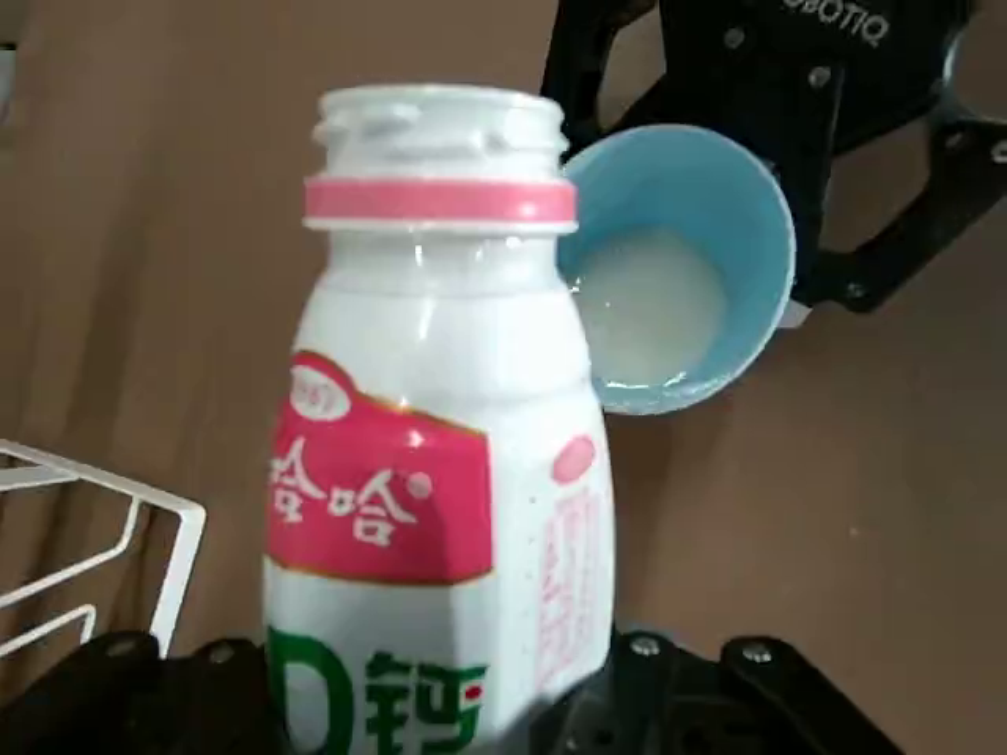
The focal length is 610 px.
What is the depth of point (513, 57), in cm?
25.6
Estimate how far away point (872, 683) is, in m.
0.22
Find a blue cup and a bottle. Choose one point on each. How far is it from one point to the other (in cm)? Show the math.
Blue cup: pixel (683, 181), depth ≈ 17.6 cm
Bottle: pixel (442, 559), depth ≈ 7.9 cm
Difference in the image plane ≈ 10.1 cm
Depth difference = 17.6 − 7.9 = 9.7 cm
Straight-line distance = √(difference in the image plane² + depth difference²) = √(10.1² + 9.7²) = 14.0 cm
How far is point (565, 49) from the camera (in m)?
0.18
